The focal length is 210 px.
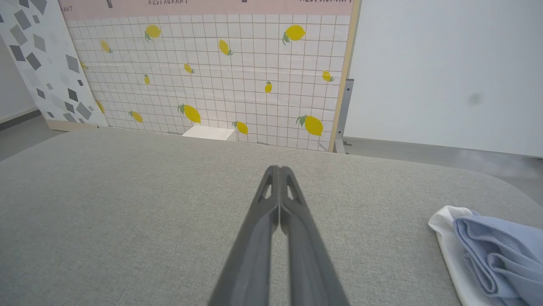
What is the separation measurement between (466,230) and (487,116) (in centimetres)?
107.1

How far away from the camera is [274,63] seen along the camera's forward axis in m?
0.83

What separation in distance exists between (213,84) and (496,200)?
0.94m

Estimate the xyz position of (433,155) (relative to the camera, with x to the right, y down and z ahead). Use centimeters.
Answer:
(82.7, 1.5, 105.6)

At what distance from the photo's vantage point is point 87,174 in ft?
1.18

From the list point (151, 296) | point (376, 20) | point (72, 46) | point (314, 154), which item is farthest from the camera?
point (72, 46)

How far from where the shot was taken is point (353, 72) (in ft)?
3.10

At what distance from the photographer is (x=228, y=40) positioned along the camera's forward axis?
81.9cm

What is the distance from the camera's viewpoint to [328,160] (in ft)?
1.34

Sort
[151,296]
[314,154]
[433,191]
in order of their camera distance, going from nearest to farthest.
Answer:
1. [151,296]
2. [433,191]
3. [314,154]

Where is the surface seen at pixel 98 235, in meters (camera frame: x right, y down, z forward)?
(-0.213, 0.102, 0.251)

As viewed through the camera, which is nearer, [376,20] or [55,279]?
[55,279]

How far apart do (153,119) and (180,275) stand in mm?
1082

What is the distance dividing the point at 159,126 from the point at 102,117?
15.17 inches

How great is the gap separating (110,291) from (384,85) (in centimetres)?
109.6

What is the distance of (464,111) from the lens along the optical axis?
0.92m

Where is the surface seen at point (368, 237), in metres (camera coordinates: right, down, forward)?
(0.117, 0.102, 0.252)

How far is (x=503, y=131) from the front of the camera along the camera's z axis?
3.032ft

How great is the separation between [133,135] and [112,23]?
73.1 centimetres

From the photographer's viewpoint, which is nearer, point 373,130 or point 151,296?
point 151,296

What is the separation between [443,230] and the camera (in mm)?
253

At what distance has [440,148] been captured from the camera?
3.391 feet

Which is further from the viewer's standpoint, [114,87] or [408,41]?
[114,87]
